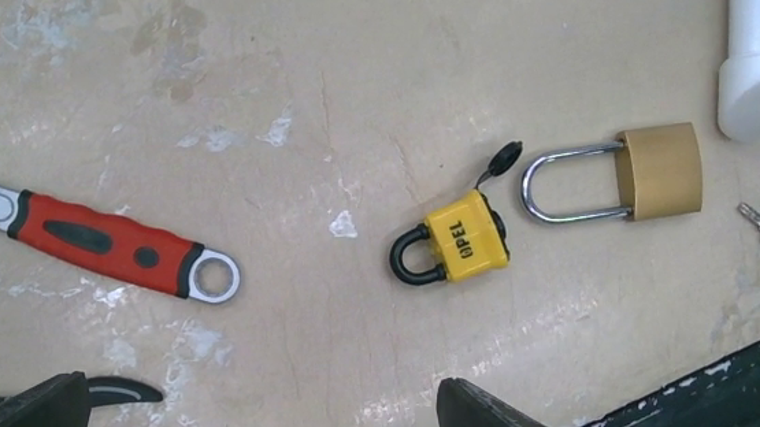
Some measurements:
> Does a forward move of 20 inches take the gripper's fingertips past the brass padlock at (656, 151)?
yes
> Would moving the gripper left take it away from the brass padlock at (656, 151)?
yes
